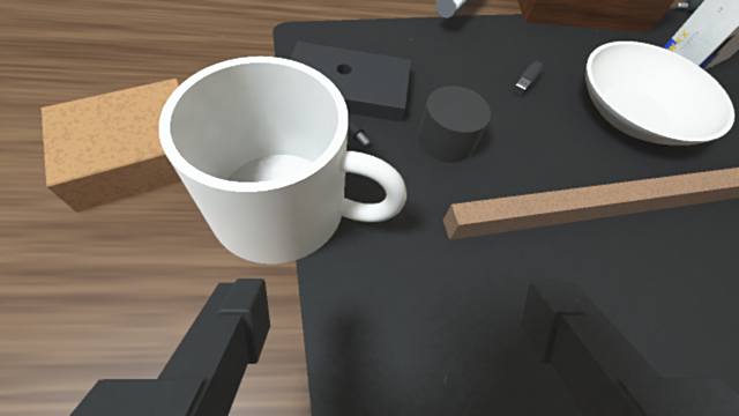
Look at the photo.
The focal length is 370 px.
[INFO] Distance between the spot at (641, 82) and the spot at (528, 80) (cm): 10.2 centimetres
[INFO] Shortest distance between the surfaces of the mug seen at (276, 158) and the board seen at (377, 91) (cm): 4.5 centimetres
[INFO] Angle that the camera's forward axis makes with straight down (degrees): 31°
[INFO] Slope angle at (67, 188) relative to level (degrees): 90°
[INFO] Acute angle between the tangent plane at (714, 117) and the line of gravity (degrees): 35°
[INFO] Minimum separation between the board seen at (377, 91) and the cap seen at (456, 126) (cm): 1.4 centimetres
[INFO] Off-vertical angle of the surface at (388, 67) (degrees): 90°
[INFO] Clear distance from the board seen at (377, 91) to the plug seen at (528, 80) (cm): 8.6 centimetres
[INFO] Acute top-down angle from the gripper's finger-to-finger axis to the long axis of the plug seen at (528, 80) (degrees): 53°
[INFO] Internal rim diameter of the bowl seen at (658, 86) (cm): 10.1 centimetres
